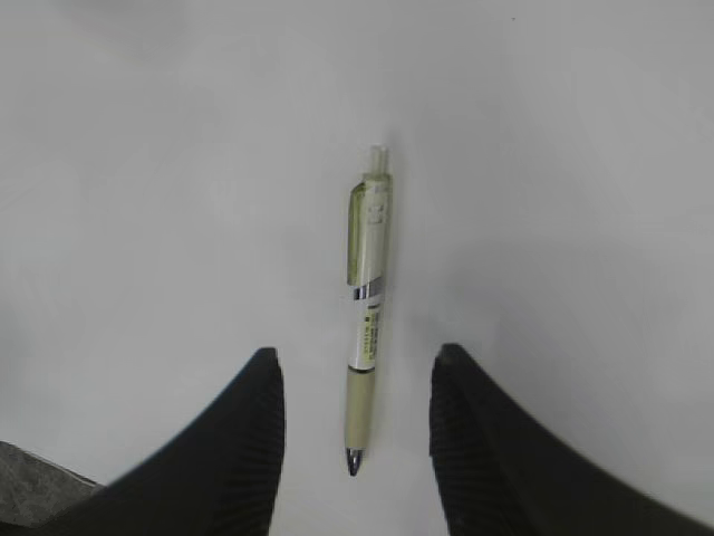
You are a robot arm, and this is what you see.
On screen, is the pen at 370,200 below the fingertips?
No.
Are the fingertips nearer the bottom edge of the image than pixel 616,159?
Yes.
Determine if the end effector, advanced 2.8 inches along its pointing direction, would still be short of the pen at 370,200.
Yes.
